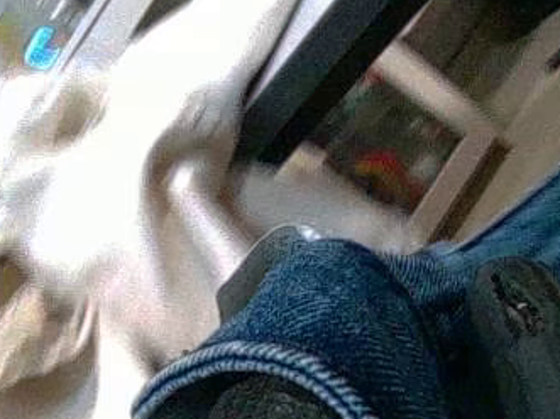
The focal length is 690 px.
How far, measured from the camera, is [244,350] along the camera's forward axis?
0.07 m

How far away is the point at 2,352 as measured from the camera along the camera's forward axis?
13.05 inches

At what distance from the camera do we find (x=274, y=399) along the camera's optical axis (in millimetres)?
64

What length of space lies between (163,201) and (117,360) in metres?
0.10

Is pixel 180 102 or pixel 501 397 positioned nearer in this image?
pixel 501 397

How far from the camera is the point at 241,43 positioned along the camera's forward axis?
1.072ft

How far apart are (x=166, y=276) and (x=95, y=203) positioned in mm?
39

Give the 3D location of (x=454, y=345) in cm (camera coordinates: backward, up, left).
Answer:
(-8.5, -1.8, -2.2)

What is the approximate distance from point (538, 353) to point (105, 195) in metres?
0.22

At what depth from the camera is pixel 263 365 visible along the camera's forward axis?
6.6cm

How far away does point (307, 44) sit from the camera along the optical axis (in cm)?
27.3

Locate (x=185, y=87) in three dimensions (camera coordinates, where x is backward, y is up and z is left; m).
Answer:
(-0.310, 0.053, 0.041)

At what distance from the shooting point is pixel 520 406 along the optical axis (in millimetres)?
62

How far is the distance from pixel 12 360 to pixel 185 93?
0.15 meters

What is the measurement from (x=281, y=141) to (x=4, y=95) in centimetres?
16.8

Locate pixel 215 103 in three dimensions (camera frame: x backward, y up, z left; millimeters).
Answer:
(-287, 43, 26)

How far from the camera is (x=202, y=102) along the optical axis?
0.29m

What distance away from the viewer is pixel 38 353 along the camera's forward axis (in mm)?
330

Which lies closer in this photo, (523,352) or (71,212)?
(523,352)

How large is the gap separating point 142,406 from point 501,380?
0.04 meters
